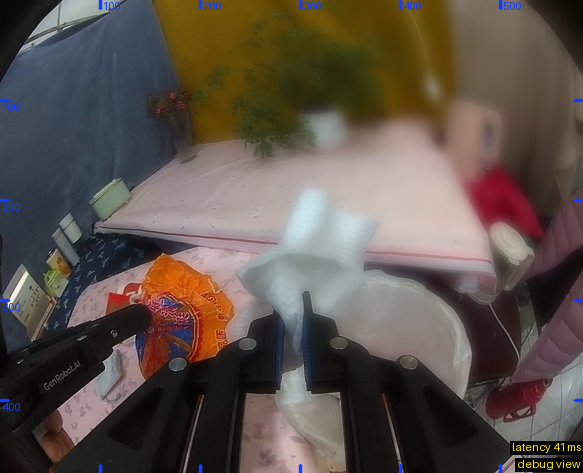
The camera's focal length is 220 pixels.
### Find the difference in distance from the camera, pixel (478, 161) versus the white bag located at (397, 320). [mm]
135 millimeters.

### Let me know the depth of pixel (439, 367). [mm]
246 millimeters.

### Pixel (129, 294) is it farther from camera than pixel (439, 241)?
Yes.

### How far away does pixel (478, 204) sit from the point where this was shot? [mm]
491 millimeters.

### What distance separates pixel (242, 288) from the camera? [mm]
382 millimeters.

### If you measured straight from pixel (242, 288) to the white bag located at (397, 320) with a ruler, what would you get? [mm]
275 millimeters.

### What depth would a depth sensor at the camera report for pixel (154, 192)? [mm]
808 millimeters.

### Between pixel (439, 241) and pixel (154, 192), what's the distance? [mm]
985 millimeters.

